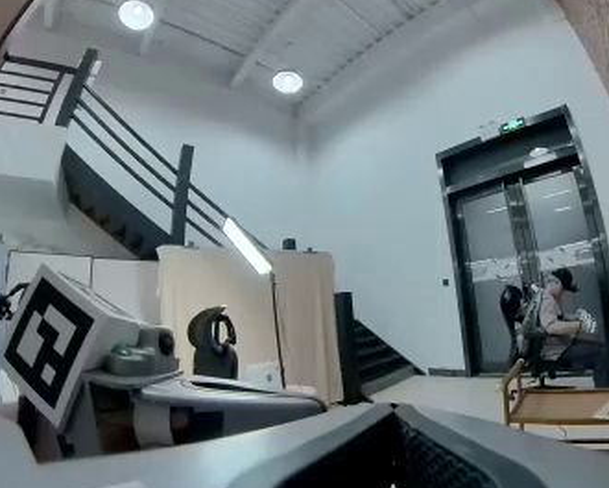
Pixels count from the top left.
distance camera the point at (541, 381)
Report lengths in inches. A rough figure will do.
68 inches

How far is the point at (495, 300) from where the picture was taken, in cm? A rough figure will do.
302 centimetres

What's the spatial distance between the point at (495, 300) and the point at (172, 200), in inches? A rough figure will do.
176 inches

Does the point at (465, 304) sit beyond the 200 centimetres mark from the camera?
Yes

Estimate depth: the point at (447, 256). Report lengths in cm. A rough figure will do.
348 centimetres

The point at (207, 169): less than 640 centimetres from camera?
Yes

